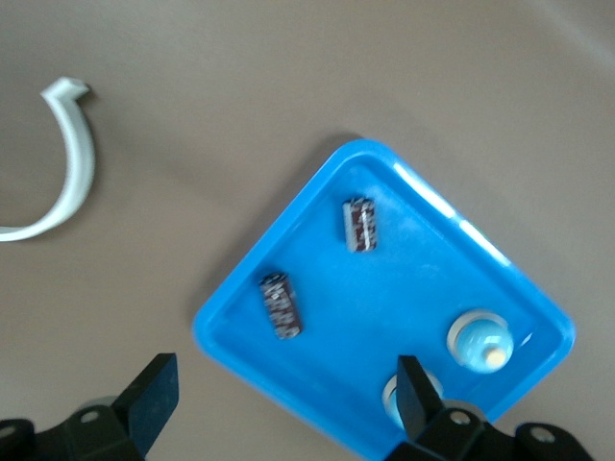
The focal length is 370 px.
What's the lateral misalignment of the white curved bracket at (62, 93) relative to the jaws?
a) left by 0.193m
b) right by 0.193m
a
From the wrist camera's point of view, how high or low is the white curved bracket at (62, 93) relative to the gripper's aim?
a) down by 0.165m
b) up by 0.165m
b
Given the gripper's current pointing direction, how far ahead of the fingertips is the white curved bracket at (62, 93)?
a) 0.320m
b) 0.153m
c) 0.222m
d) 0.463m
b
